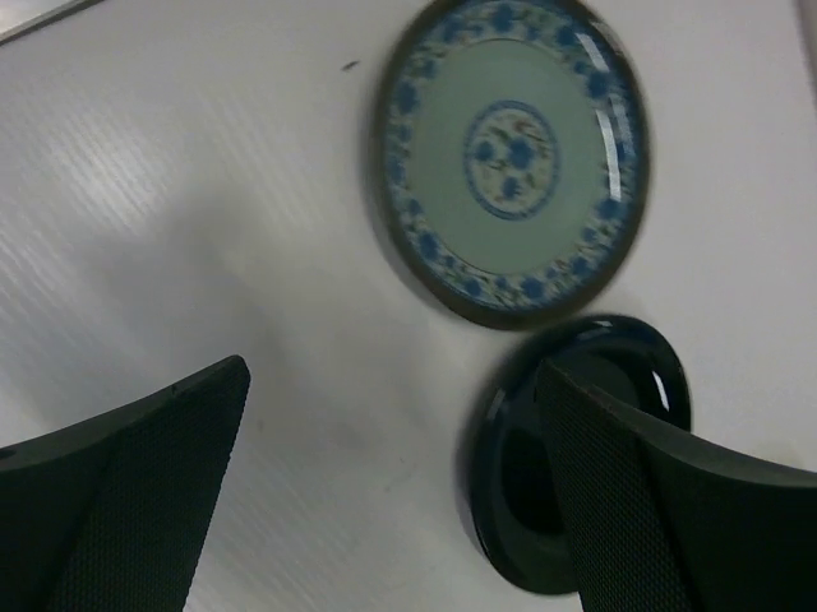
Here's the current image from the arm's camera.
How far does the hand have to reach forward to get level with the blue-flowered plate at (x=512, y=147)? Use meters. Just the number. 0.123
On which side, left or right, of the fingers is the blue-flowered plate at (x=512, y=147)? right
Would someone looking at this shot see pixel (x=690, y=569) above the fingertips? no
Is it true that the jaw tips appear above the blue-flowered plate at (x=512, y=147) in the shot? no
